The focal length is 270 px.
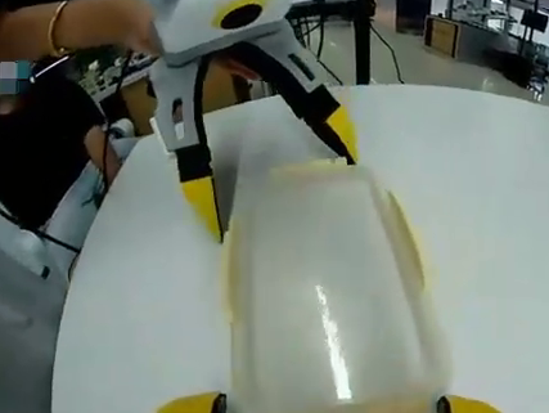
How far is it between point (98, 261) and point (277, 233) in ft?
0.59

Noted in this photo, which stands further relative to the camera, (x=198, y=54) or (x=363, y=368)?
(x=198, y=54)

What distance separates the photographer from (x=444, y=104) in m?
0.30

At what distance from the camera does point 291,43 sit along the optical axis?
0.17 m

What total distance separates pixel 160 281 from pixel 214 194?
0.242 ft

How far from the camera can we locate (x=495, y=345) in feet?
0.32

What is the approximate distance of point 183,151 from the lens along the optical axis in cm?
17.2

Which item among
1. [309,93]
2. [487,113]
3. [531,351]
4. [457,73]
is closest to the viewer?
[531,351]

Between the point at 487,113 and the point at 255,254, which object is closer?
the point at 255,254

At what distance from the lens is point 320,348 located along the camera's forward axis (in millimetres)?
123

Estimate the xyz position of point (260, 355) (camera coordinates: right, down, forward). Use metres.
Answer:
(-0.010, 0.077, 0.128)

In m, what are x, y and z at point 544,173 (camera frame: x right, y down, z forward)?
(0.280, -0.060, 0.184)

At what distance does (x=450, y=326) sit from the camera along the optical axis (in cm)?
11.3

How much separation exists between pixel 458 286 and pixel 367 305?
2.32 inches

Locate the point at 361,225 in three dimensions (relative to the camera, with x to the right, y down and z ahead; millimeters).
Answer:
(58, 12, 176)

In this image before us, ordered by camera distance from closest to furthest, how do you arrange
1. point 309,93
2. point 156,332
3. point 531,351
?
1. point 531,351
2. point 156,332
3. point 309,93

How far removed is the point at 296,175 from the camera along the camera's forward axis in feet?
0.75

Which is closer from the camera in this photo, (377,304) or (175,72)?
(377,304)

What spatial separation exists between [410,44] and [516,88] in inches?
72.76

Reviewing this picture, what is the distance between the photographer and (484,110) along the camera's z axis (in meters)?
0.29

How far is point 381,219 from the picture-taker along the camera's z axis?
17.6 cm

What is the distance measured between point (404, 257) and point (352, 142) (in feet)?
0.33
